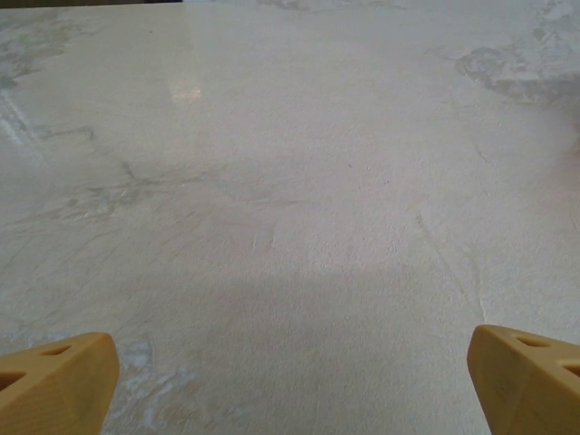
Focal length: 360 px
The surface at (18, 34) or the surface at (275, 115), which one's closer?
surface at (275, 115)

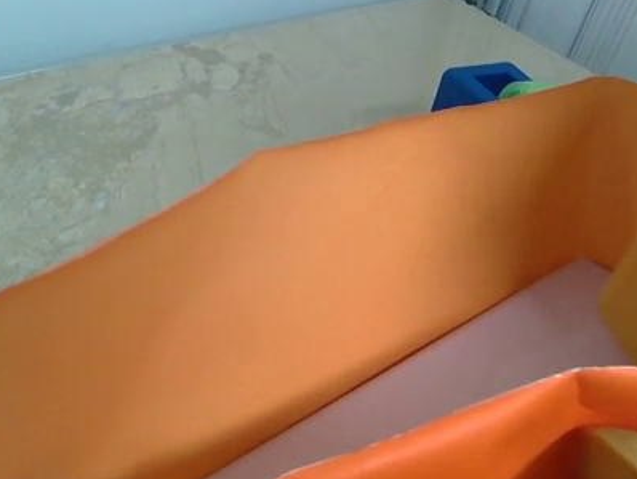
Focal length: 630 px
The surface at (335, 80) or the surface at (621, 52), which one's closer?
surface at (335, 80)

